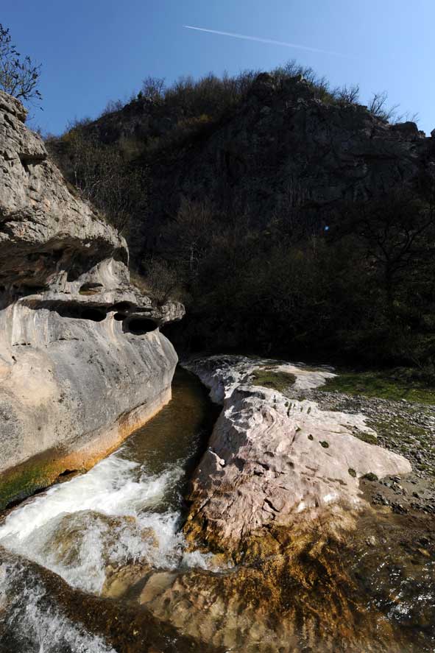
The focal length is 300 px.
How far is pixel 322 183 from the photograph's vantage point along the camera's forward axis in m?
36.7

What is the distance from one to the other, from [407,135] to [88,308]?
4418cm

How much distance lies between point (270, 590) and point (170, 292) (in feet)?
84.8

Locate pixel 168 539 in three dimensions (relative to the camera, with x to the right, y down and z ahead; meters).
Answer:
(-0.86, 3.76, 5.36)

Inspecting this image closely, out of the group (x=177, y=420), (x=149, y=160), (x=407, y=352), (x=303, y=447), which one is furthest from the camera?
(x=149, y=160)

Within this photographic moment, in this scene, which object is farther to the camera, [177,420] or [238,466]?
[177,420]

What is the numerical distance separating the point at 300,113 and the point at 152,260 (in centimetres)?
2682

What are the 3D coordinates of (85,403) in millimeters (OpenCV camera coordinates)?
(-3466, 2022, 7957)

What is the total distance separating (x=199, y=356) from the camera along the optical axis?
80.1ft

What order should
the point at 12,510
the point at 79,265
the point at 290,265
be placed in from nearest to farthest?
the point at 12,510 → the point at 79,265 → the point at 290,265

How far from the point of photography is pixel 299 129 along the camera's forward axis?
3881cm

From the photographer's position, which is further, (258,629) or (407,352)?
(407,352)

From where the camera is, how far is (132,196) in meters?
23.6

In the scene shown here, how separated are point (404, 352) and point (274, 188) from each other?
1196 inches

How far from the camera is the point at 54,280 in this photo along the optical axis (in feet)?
27.6

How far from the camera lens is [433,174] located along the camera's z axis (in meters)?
33.1

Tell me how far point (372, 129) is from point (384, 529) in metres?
44.8

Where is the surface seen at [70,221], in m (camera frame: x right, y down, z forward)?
(-3.48, -2.47, 7.19)

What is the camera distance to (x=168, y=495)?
684 centimetres

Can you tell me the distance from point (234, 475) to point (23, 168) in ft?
23.9

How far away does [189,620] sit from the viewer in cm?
377

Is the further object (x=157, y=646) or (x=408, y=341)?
(x=408, y=341)

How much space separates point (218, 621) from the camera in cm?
377
